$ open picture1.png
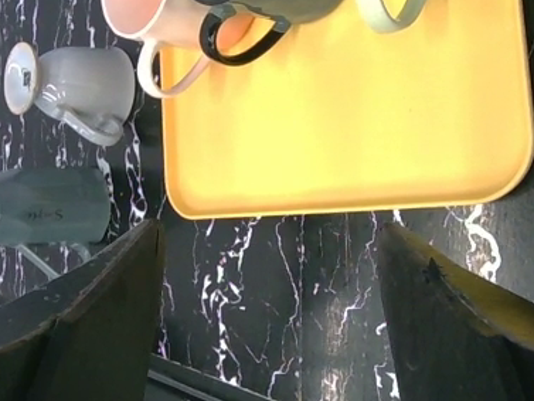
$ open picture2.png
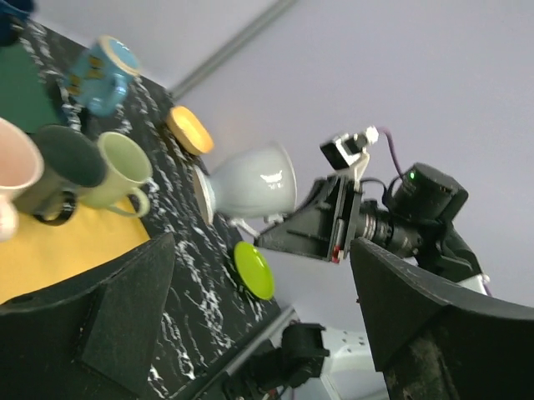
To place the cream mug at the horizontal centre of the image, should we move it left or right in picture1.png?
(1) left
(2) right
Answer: 2
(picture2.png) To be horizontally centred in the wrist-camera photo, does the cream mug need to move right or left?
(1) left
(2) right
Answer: 2
